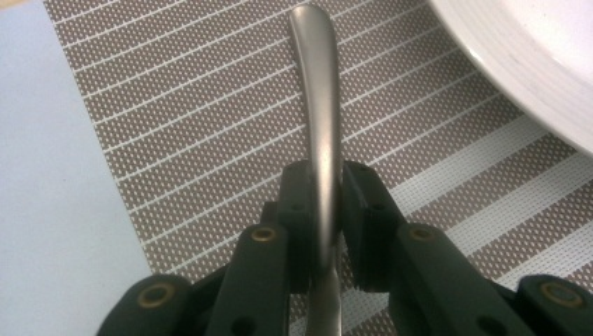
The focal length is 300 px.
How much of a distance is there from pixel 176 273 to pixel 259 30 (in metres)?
0.101

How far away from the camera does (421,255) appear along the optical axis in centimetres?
6.1

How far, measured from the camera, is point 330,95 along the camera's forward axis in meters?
0.110

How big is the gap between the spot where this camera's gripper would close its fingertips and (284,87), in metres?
0.043

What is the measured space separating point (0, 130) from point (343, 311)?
0.465 ft

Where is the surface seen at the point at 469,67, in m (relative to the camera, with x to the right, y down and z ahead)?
(0.072, -0.042, 0.126)

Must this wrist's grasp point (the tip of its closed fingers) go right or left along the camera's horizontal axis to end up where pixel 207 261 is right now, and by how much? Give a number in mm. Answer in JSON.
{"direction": "left", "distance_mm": 41}

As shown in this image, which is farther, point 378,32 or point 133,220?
point 378,32

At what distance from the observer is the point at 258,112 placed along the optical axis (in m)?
0.120

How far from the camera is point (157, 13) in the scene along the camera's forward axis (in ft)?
0.425

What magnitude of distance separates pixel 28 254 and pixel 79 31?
0.090m

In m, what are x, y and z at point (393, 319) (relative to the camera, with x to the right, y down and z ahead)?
(0.024, 0.037, 0.074)

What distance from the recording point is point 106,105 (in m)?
0.119

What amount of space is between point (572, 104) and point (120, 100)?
154mm

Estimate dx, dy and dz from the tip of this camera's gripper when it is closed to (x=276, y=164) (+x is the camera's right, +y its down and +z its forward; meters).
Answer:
(-0.017, -0.009, 0.001)

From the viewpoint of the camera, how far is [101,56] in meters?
0.124

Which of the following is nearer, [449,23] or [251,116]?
[449,23]

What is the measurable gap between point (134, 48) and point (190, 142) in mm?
49

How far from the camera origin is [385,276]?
0.250ft

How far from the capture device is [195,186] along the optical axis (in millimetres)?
112

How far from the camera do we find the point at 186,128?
11.7cm

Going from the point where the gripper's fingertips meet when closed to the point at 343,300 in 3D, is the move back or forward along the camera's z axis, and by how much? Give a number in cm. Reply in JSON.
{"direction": "back", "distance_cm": 2.3}

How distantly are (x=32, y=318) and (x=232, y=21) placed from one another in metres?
0.131

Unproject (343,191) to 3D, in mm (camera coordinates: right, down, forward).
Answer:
(14, 7, 93)
